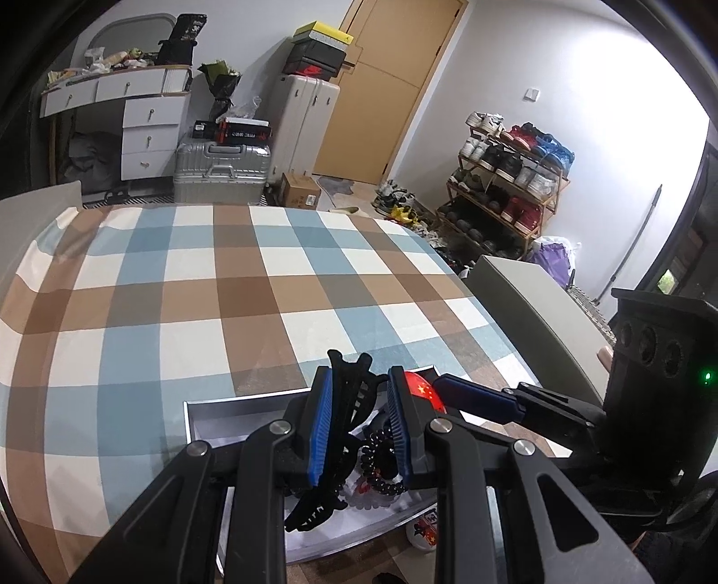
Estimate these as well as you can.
[request] Point (x=226, y=164) is how far from point (x=515, y=198)? In centimetres, please. Answer in a sentence.
[reply] The distance of point (x=515, y=198) from point (x=226, y=164) is about 145.6 cm.
[request] Of point (x=515, y=198) and point (x=214, y=315), which one is farther from the camera? Answer in a sentence.
[reply] Seen from the camera, of point (x=214, y=315) and point (x=515, y=198) the further one is point (x=515, y=198).
[request] distance camera point (x=246, y=346)
In centimetres, please. Answer in a sentence.
[reply] Seen from the camera, point (x=246, y=346) lies at a depth of 23.8 cm.
